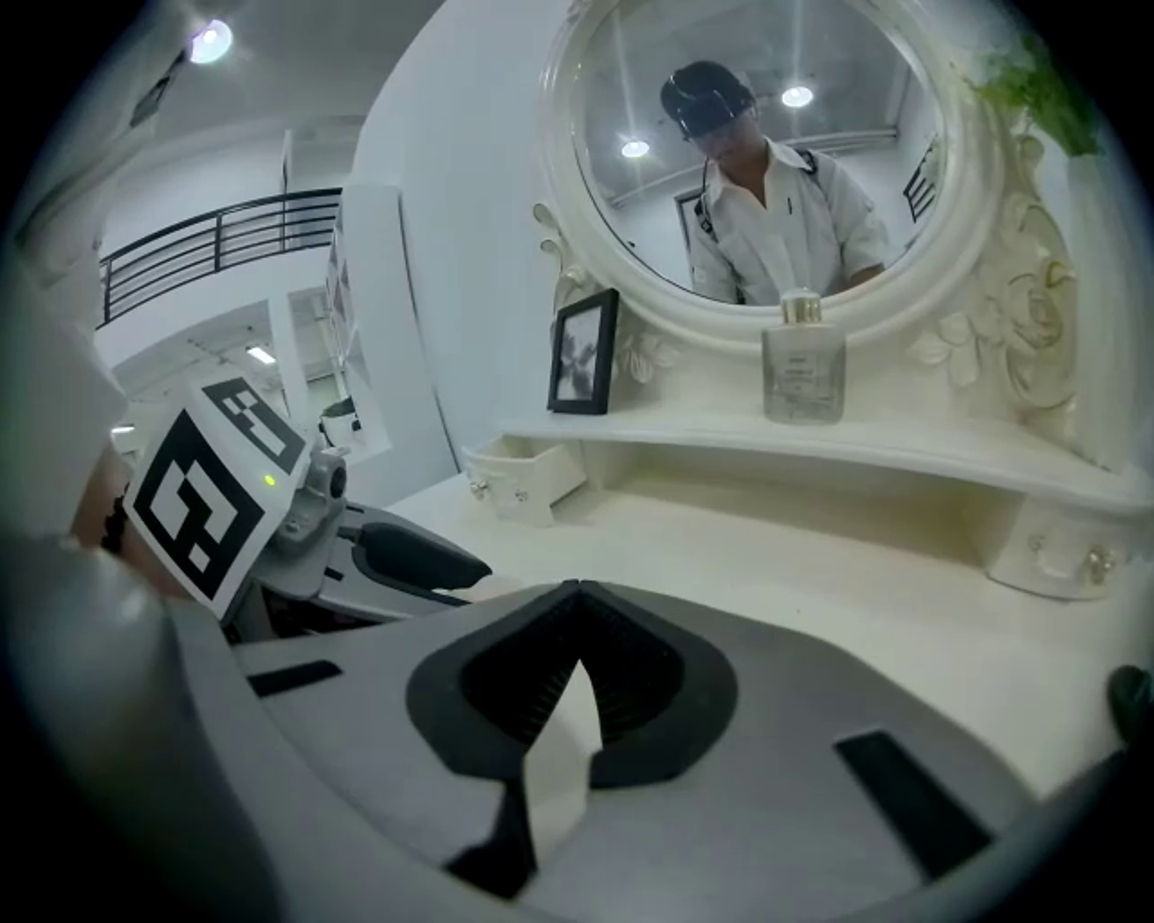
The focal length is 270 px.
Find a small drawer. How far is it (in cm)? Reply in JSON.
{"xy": [518, 476], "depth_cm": 27.2}
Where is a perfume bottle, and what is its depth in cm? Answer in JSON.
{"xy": [803, 354], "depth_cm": 16.3}
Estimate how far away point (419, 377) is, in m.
1.056
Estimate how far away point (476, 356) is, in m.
0.730
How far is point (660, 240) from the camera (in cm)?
29.8
